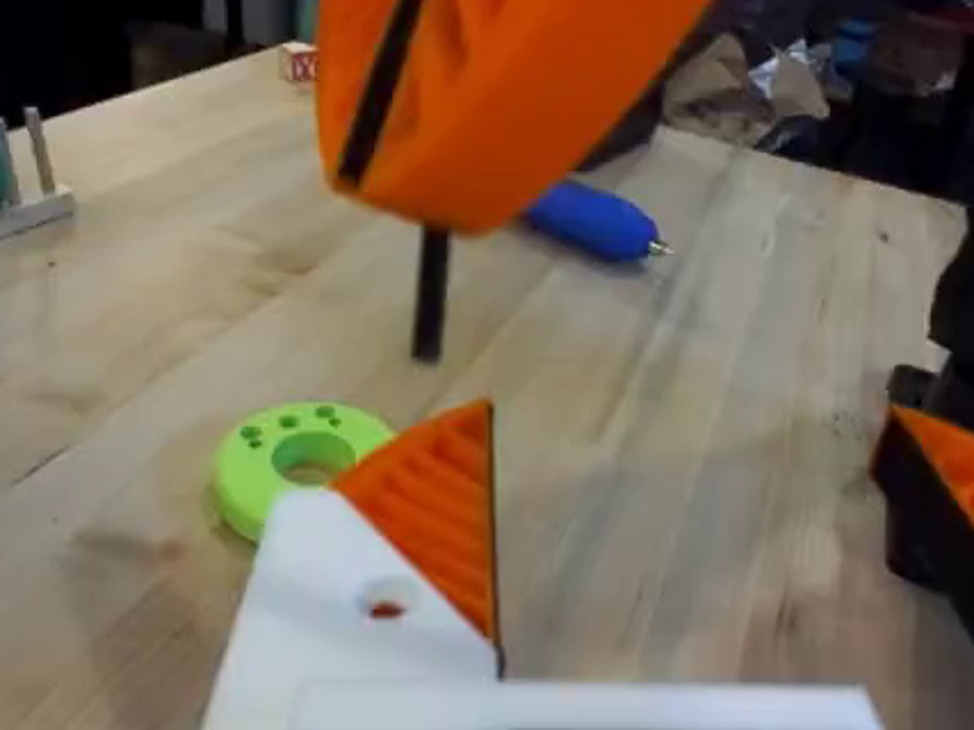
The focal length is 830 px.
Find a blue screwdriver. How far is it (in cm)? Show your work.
Location: (580, 213)
Edge pixels: (588, 251), (614, 195)
Apparent span = √((614 - 588)² + (251 - 195)²) = 62 px
Real span ≈ 4.5 cm
Depth = focal length · real span / apparent span = 830 · 4.5 / 62 = 60.2 cm
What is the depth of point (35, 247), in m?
0.541
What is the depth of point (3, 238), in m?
0.543
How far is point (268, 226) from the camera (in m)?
0.607
